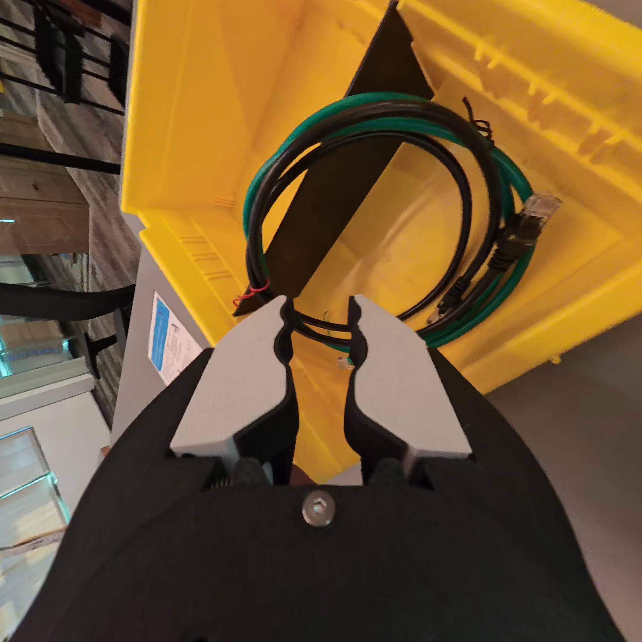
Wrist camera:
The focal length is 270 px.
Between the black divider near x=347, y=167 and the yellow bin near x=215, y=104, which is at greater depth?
the yellow bin
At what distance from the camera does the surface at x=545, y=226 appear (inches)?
6.0 inches
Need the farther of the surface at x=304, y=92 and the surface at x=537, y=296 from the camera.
the surface at x=304, y=92
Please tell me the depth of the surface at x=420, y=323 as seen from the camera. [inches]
8.2 inches
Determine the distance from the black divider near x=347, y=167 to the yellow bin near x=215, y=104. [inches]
5.4 inches
